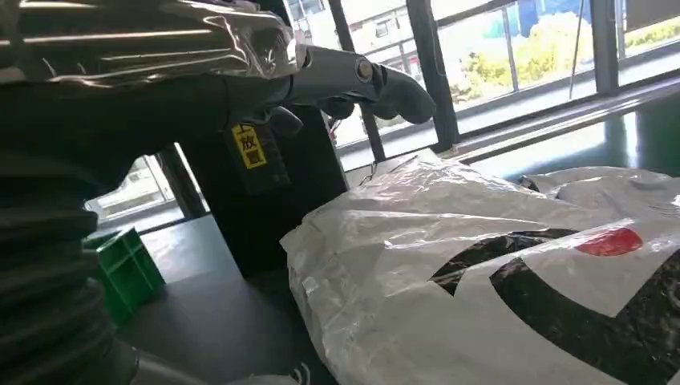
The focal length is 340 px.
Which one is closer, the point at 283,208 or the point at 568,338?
the point at 568,338

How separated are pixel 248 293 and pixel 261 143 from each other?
158 mm

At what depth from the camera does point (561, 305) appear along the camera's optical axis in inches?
4.47

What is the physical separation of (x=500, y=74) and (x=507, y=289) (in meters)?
3.090

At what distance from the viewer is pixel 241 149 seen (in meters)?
0.344

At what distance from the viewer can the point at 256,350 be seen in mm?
273

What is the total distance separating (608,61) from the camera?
2.581 metres

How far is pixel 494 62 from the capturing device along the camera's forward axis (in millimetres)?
2757

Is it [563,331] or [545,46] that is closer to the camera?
[563,331]

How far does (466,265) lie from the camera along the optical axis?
0.484ft

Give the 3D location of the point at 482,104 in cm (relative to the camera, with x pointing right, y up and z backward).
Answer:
(114.3, 75.0, -285.4)

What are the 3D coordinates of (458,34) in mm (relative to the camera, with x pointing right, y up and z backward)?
(897, 1269, -2711)

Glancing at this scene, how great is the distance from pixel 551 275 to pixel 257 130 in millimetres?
284

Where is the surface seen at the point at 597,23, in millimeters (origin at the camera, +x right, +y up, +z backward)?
(1904, 1293, -2566)

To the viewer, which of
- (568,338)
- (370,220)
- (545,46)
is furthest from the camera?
(545,46)

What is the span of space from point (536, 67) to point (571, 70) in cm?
27.4

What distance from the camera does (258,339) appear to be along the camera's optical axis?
286mm

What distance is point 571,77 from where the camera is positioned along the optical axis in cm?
273.1

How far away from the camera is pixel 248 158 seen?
34.7 centimetres

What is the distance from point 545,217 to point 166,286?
446 millimetres

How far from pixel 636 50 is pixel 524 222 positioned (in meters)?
3.434

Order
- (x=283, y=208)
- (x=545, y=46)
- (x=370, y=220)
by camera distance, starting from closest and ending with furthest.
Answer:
(x=370, y=220) < (x=283, y=208) < (x=545, y=46)

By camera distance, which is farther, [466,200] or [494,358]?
[466,200]
